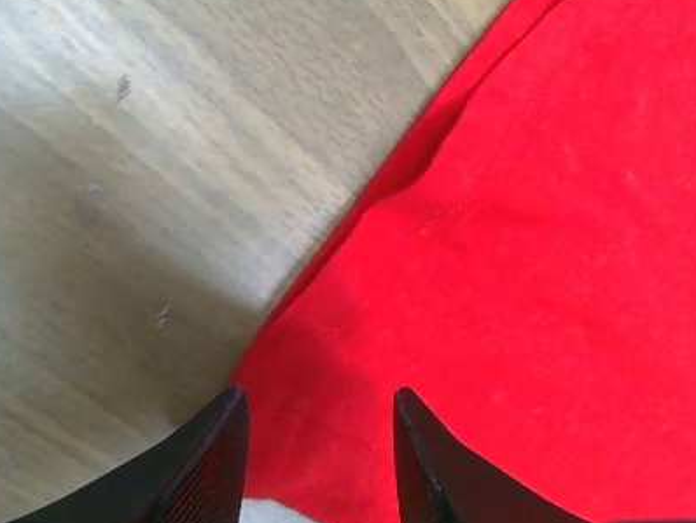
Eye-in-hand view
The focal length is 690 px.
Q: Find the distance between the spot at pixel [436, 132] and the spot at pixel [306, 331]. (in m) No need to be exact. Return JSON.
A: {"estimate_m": 0.06}
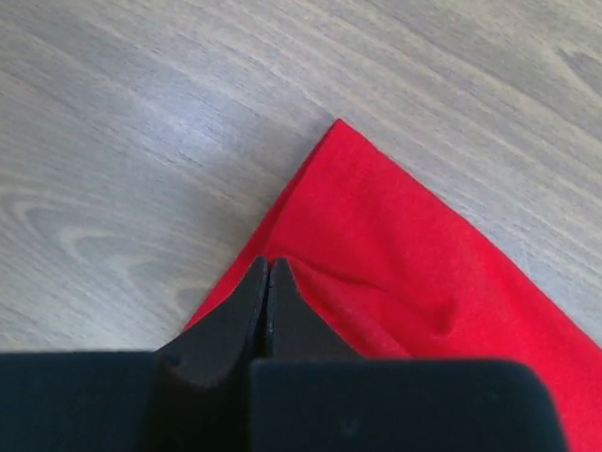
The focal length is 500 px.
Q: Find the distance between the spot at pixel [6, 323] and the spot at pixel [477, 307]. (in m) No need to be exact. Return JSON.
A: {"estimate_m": 0.19}
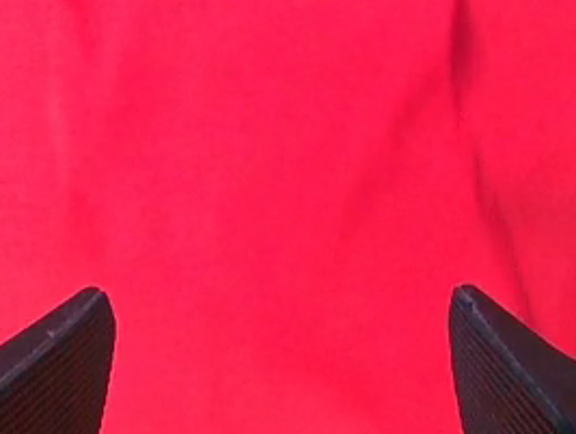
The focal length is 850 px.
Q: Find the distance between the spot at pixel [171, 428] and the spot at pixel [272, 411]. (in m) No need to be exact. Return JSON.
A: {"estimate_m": 0.05}
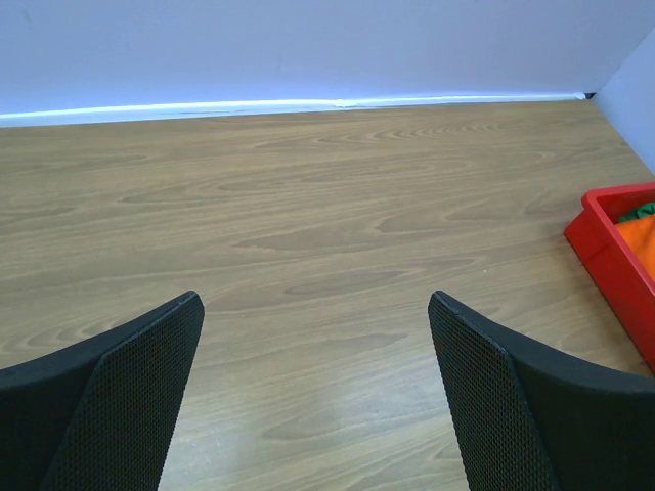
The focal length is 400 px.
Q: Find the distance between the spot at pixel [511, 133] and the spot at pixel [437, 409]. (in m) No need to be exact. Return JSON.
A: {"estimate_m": 0.51}
